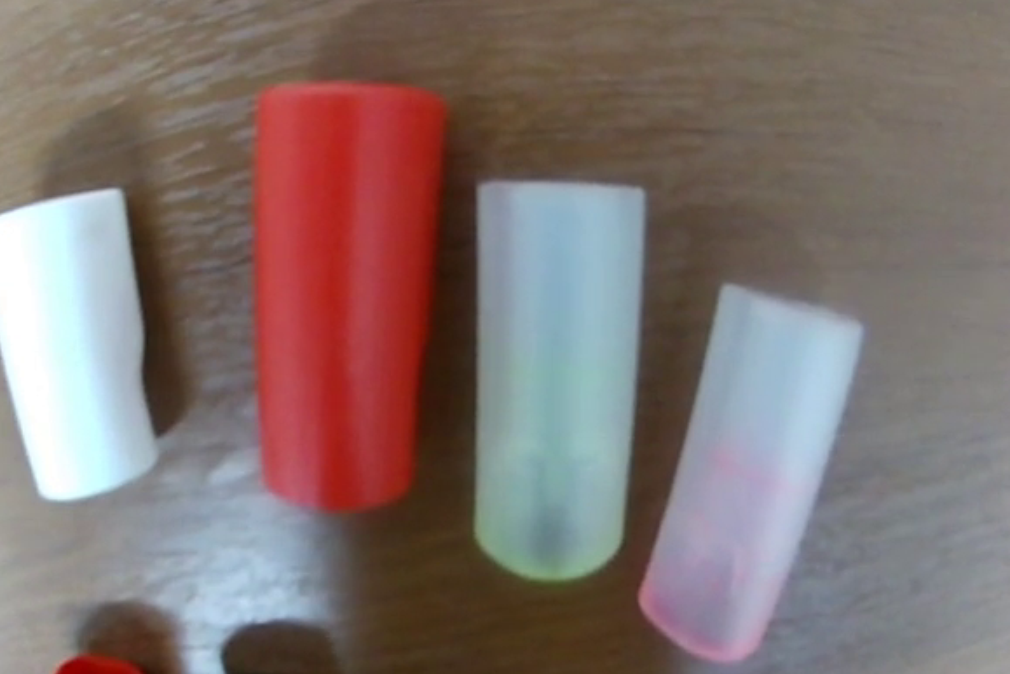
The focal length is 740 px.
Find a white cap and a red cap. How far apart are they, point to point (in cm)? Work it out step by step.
White cap: pixel (58, 257), depth: about 6.7 cm
Red cap: pixel (348, 154), depth: about 6.0 cm
Gap across the image: about 3.2 cm
Depth gap = 6.7 - 6.0 = 0.7 cm
Distance = sqrt(gap across the image^2 + depth gap^2) = sqrt(3.2^2 + 0.7^2) = 3.3 cm
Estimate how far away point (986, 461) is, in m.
0.076
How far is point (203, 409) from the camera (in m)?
0.084
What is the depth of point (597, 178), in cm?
7.2
